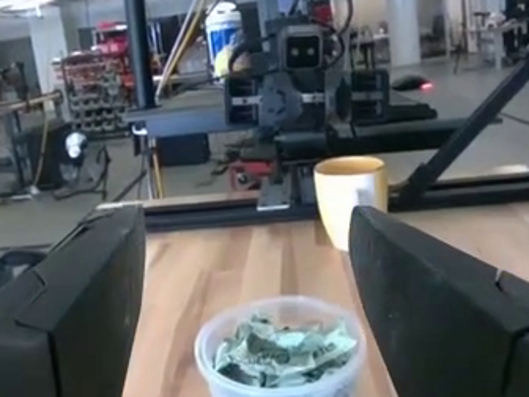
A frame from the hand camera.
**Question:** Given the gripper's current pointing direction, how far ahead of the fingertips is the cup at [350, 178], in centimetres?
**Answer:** 39

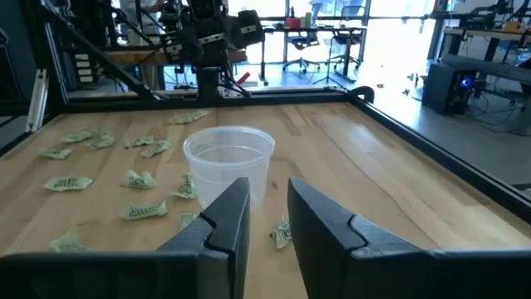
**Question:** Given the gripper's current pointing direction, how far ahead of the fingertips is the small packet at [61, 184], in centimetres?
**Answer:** 27

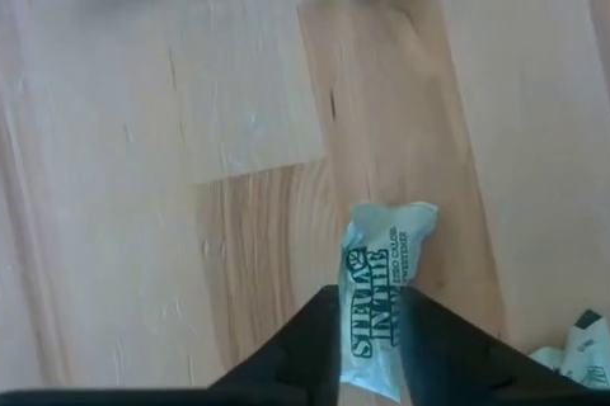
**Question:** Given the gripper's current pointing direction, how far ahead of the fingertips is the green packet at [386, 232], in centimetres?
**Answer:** 1

